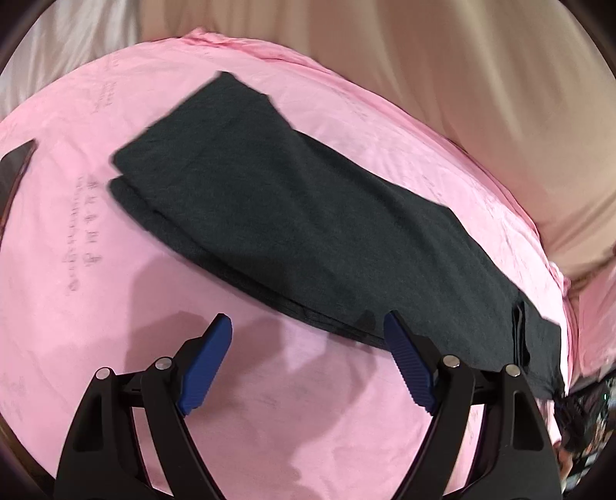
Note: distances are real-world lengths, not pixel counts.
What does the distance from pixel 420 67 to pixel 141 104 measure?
0.446m

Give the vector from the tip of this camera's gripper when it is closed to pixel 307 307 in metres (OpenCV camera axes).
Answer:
(0.000, 0.001, 0.012)

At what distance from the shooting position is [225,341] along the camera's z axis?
0.103 m

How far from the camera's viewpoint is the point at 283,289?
14.0 centimetres

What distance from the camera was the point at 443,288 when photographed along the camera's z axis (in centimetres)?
19.6

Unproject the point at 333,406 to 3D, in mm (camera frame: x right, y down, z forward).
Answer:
(15, 93, 119)

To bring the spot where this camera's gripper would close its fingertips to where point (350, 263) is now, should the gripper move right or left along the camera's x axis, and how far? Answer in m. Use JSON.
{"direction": "right", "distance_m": 0.031}

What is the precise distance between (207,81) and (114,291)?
32.0 centimetres

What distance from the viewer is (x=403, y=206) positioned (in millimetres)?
213

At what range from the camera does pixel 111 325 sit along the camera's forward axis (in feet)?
0.308

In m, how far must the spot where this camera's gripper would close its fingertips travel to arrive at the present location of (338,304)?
0.027

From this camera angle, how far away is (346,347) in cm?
14.3

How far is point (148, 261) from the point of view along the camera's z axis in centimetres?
12.2

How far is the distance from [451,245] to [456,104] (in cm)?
31.7

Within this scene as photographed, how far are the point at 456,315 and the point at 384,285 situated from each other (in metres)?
0.094

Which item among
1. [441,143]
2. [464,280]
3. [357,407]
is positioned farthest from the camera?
[441,143]

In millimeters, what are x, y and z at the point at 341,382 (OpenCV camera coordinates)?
(21, 82, 129)

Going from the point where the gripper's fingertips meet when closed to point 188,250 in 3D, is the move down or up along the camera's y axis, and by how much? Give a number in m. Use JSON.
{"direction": "up", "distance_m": 0.035}

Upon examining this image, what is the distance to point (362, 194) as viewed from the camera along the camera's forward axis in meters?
0.207

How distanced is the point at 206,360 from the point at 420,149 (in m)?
0.456

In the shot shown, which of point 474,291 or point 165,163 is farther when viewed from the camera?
point 474,291

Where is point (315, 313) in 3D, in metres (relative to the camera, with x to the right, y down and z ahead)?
(0.005, 0.039, 0.143)

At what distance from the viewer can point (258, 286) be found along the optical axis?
0.138m

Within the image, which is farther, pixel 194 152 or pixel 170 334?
pixel 194 152

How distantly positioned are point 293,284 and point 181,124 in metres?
0.139

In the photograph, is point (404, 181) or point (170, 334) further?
point (404, 181)

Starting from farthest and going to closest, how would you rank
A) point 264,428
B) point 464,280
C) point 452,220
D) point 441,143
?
point 441,143, point 452,220, point 464,280, point 264,428
